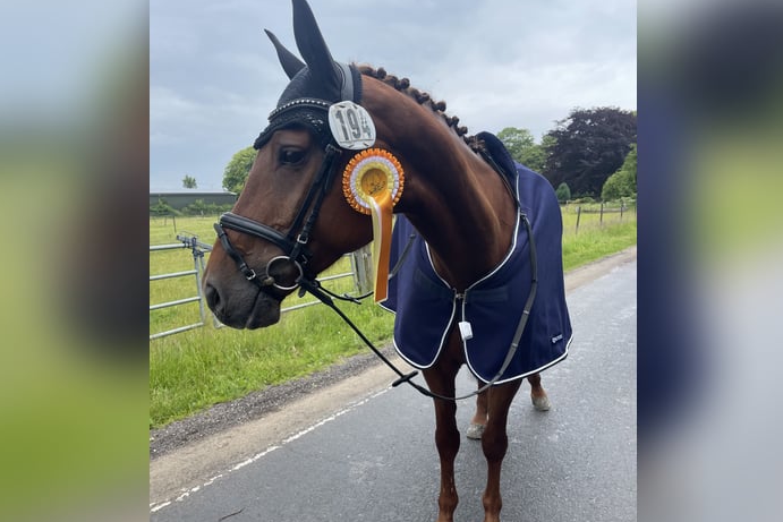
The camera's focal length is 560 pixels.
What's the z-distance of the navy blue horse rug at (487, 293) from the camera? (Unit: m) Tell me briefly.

That's 1.92 m.

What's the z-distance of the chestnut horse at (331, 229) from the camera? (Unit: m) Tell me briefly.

That's 1.53 m.

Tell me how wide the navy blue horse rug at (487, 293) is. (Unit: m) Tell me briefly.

About 0.74 m, judging by the image.

